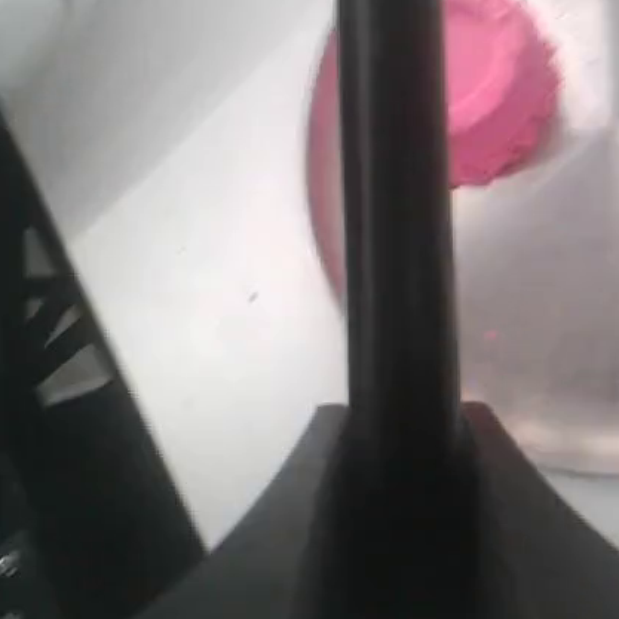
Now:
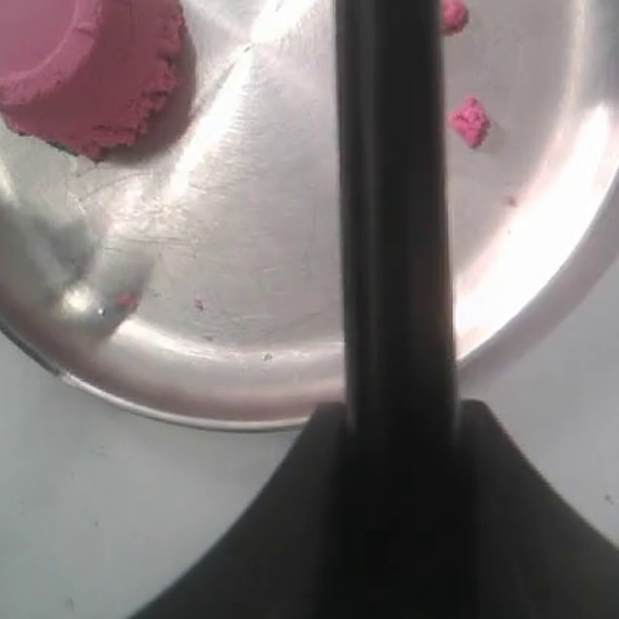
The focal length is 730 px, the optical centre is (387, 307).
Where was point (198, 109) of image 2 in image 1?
[543, 168]
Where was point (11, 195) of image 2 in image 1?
hidden
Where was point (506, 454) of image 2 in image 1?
on the gripper
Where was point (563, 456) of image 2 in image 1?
out of view
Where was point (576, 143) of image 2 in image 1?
out of view
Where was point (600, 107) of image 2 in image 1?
out of view
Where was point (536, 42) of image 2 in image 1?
out of view
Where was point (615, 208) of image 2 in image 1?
out of view
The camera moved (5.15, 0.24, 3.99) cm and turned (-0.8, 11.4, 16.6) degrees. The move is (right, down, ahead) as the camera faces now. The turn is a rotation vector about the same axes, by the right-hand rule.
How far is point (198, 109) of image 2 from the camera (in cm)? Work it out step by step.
In image 1: (543, 168)
Lens distortion: small
Corrected for the turn = (543, 168) rotated by (0.8, -11.4, -16.6) degrees = (351, 142)
Disparity in x = 351 - 198 = 153 px
Pixels from centre = 351 - 387 = -36 px
Depth = (focal length * move right - pixels from centre * move ahead) / disparity = (730 * 5.15 - (-36) * 3.99) / 153 = (3759.5 - (-143.64)) / 153 = 3903.14 / 153 = 25.5 cm
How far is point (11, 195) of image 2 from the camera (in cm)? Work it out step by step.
In image 1: hidden, so can't triangulate
Estimated depth ~ 26.9 cm
